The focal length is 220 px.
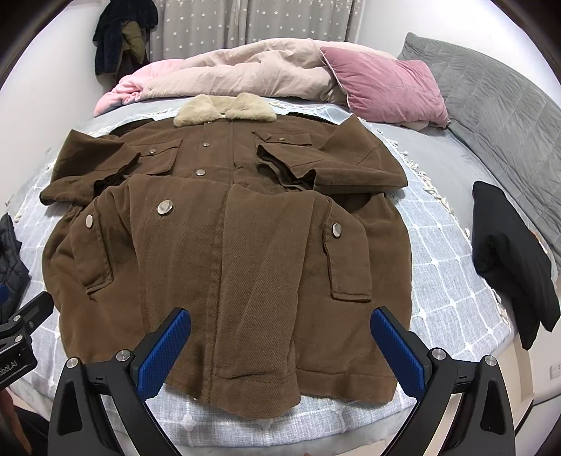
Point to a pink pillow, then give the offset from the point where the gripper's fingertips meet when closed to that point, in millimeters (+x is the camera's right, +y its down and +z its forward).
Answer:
[382,87], offset (381, -610, 454)

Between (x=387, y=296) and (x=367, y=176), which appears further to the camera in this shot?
(x=367, y=176)

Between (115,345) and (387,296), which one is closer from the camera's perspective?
(115,345)

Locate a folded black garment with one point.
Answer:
(508, 260)

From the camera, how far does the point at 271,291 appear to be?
157 millimetres

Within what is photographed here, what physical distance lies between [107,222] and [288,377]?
0.777 ft

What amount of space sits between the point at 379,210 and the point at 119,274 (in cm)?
35.4

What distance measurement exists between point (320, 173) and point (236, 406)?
25.5cm

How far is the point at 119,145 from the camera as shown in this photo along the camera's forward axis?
31.8 centimetres

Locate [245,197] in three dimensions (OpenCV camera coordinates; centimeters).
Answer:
(-3.1, -3.8, 18.5)

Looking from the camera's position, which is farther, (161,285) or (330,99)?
(330,99)

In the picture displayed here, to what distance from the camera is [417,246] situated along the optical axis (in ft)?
0.966

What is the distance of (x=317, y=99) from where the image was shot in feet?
2.328

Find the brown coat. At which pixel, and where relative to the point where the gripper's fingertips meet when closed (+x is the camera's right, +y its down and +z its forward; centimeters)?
(245, 252), offset (-2.8, -2.8, 3.6)

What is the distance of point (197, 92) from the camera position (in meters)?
0.654

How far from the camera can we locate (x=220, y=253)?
0.533 feet

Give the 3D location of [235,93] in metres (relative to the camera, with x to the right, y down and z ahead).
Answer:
(-0.169, -0.558, 0.667)

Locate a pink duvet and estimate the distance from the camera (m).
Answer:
[245,71], 0.637 m

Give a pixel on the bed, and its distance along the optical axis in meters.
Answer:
(453, 301), 0.235 meters

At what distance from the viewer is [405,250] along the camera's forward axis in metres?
0.248

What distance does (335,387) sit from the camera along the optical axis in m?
0.159

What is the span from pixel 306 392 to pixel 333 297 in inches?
3.82
